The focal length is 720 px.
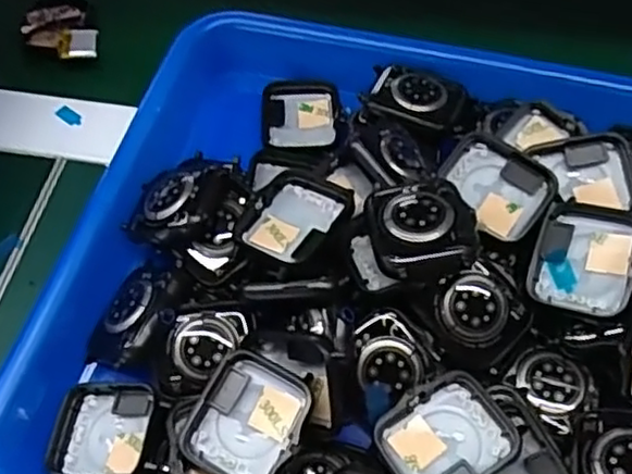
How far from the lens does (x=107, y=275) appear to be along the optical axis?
290 millimetres

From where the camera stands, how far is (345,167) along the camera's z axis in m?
0.306

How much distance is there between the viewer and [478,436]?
0.250m

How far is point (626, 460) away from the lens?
23.6cm

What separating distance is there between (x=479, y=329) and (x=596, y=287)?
0.046m

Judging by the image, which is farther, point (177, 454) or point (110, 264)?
point (110, 264)

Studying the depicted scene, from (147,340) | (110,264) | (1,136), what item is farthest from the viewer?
(1,136)

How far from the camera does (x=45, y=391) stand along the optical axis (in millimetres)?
264

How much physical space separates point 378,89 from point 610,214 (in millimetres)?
111

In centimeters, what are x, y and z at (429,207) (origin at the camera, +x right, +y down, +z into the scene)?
(4.1, -1.1, 26.2)

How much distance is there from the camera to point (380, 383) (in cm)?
25.9

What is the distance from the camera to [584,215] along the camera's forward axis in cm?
28.0

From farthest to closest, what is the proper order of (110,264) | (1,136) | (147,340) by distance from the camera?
(1,136), (110,264), (147,340)

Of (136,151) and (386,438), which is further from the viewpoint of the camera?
(136,151)

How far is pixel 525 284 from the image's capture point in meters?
0.274

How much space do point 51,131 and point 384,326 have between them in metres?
0.244

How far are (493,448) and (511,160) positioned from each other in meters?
0.112

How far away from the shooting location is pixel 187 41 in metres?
0.332

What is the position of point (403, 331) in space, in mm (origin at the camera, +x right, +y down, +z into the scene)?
(31, 34, 262)

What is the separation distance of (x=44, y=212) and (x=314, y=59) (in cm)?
15.2

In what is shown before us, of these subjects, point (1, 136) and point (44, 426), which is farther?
point (1, 136)

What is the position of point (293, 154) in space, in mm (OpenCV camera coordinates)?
(-10, -37, 329)

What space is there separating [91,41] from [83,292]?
17.8 cm
